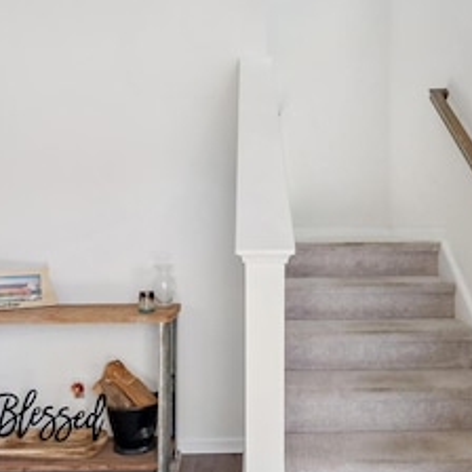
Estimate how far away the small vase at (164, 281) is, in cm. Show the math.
Opposite edges: (164, 262), (164, 305)
Actual size ≈ 21.8 cm
Apparent size = 305 − 262 = 43 px
Focal length ≈ 620 px
Distance from the camera = focal length × actual size ÷ apparent size = 620 × 21.8 ÷ 43 = 314.3 cm
